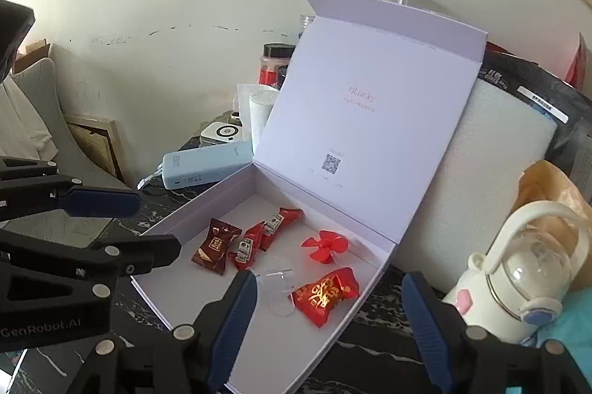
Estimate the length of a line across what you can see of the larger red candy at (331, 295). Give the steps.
Real size ≈ 6.9 cm
Endpoints: (300, 311), (358, 283)
Size in pixels = √((358 - 300)² + (311 - 283)²) = 64 px
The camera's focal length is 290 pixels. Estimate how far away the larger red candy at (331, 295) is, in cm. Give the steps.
Depth = focal length × real size / size in pixels = 290 × 6.9 / 64 = 31.3 cm
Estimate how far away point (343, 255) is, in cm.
36.2
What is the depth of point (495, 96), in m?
0.259
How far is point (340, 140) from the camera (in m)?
0.332
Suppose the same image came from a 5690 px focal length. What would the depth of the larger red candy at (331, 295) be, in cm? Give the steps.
Depth = focal length × real size / size in pixels = 5690 × 6.9 / 64 = 613.5 cm
